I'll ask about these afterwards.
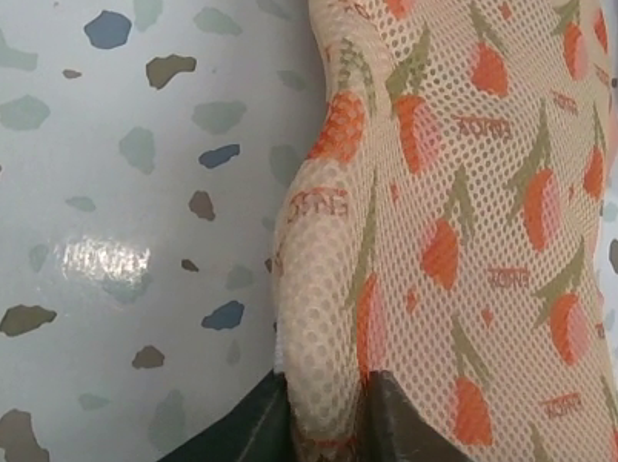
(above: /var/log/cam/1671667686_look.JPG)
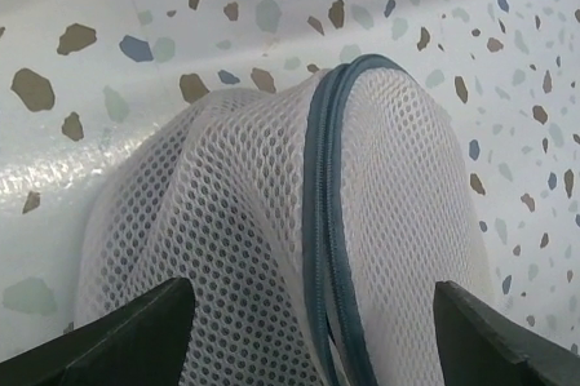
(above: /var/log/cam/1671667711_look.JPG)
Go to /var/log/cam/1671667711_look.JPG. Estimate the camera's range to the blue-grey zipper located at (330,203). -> about 14.9 cm
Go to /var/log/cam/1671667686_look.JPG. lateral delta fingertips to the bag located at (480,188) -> right 4.8 cm
